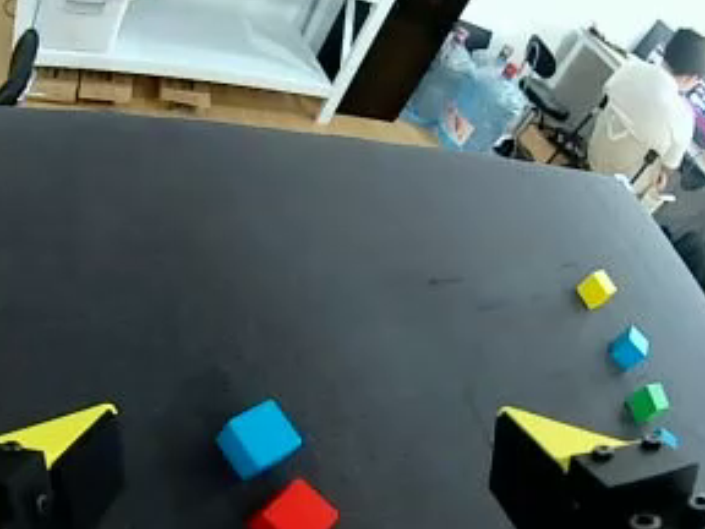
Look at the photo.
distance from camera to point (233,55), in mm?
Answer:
around 1649mm
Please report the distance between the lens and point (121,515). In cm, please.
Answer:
around 21.9cm
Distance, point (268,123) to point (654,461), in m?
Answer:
around 1.815m
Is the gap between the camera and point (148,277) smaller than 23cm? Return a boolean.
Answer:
false
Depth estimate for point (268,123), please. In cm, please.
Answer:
around 177.1cm
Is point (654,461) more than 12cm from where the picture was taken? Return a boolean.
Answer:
false
